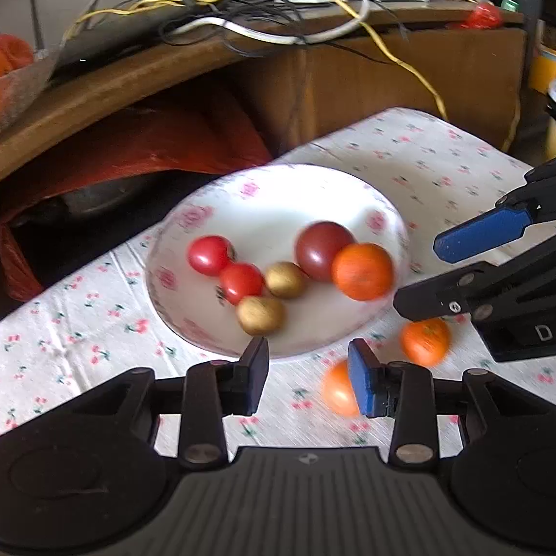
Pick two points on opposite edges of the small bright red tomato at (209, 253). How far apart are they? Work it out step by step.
True size ~ 3.1 cm
Endpoints: (194, 269), (225, 238)
Size in the image = sqrt((225 - 194)**2 + (269 - 238)**2) = 44 px
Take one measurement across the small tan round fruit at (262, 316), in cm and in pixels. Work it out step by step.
True size ~ 2.8 cm
Endpoints: (237, 316), (285, 316)
Size in the image = 285 - 237 = 48 px
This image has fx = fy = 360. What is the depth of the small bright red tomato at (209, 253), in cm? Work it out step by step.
Depth = focal length * true size / size in the image = 360 * 3.1 / 44 = 25.4 cm
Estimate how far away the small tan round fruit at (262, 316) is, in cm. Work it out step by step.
Depth = focal length * true size / size in the image = 360 * 2.8 / 48 = 21.0 cm
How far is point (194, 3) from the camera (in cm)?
34.5
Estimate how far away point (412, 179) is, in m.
0.33
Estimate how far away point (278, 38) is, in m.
0.27
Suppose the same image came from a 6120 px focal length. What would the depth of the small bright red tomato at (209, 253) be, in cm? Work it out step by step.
Depth = focal length * true size / size in the image = 6120 * 3.1 / 44 = 431.2 cm
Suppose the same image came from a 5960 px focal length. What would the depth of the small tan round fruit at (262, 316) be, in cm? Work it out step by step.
Depth = focal length * true size / size in the image = 5960 * 2.8 / 48 = 347.7 cm
